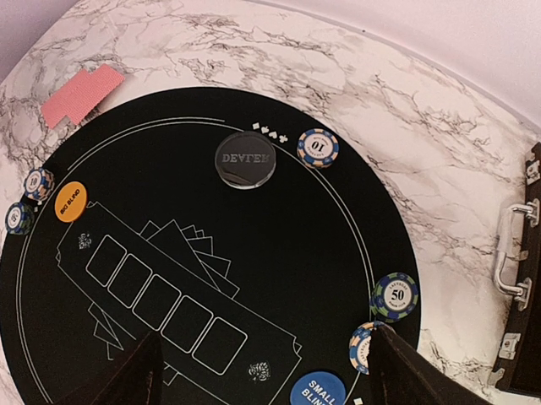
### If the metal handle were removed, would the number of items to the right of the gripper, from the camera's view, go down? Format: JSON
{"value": "yes"}

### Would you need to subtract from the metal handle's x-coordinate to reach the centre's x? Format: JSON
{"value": "yes"}

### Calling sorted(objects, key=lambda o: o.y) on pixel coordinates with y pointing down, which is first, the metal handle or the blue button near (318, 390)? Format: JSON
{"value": "the metal handle"}

